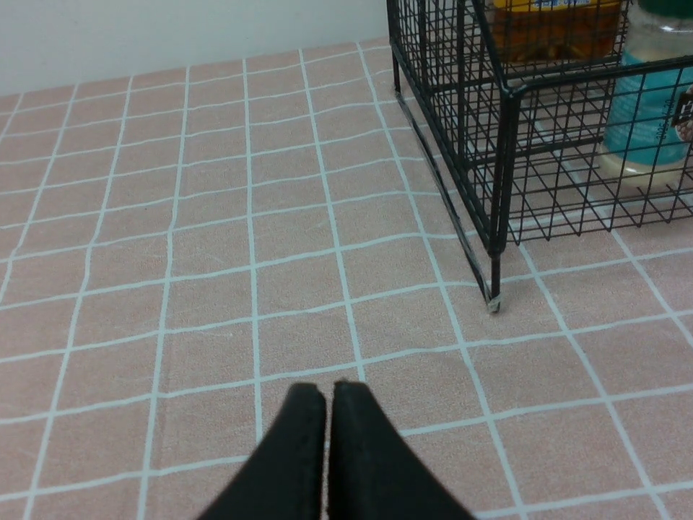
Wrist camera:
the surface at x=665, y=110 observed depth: 324 mm.
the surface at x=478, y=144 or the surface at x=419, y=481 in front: The surface at x=419, y=481.
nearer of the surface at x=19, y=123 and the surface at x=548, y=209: The surface at x=548, y=209.
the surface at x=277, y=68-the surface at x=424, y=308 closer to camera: The surface at x=424, y=308.
